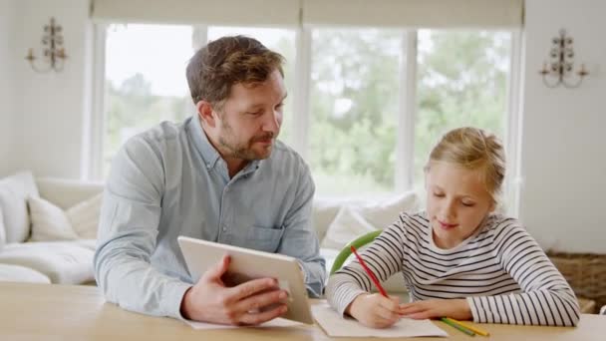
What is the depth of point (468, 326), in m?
1.468
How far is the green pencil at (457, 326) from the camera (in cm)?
149.4
